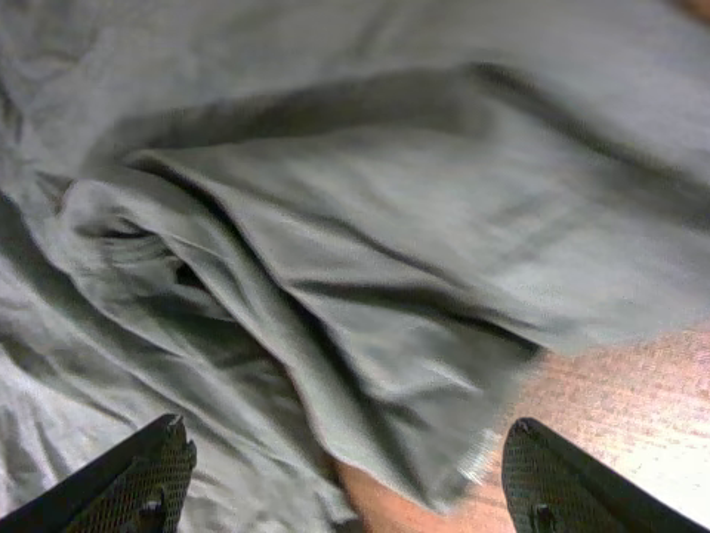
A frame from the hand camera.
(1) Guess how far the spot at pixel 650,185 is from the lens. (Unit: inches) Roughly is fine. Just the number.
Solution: 7
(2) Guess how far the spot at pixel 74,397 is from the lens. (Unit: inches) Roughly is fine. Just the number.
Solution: 11
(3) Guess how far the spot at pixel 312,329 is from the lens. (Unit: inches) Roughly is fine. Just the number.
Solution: 9
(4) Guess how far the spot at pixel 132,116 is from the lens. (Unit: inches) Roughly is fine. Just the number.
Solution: 10
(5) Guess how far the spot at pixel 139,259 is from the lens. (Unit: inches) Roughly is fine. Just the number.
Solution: 11
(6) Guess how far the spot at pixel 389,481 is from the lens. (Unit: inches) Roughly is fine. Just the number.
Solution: 9
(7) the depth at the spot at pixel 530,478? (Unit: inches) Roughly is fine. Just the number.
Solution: 3
